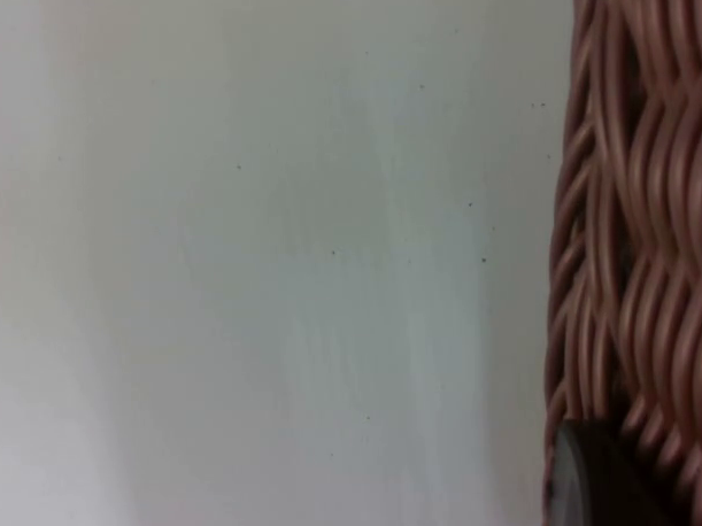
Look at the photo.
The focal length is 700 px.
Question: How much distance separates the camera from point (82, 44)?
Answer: 8.1 inches.

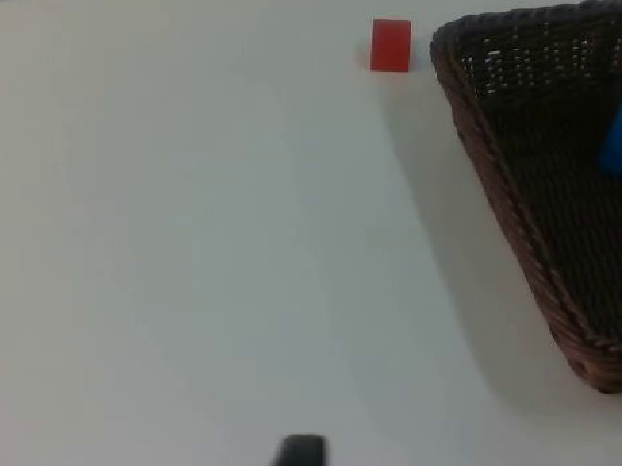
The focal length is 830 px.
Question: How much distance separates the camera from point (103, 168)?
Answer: 22.7 inches.

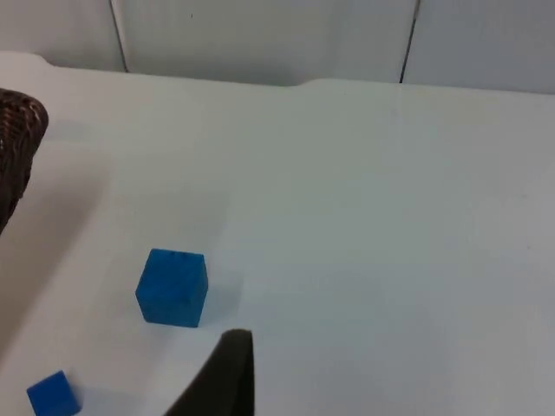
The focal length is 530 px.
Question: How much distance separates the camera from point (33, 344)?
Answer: 18.5 inches.

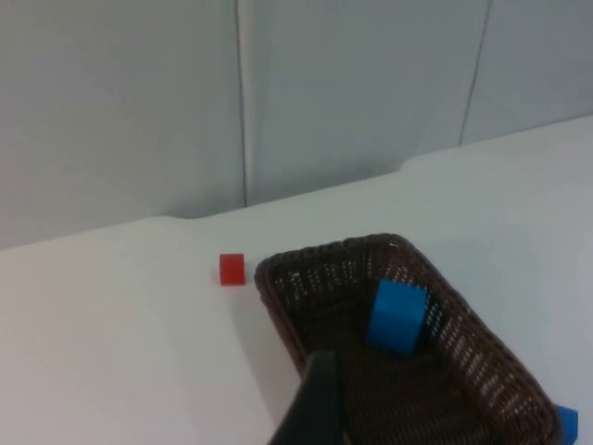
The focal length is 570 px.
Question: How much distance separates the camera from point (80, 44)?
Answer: 24.4 inches.

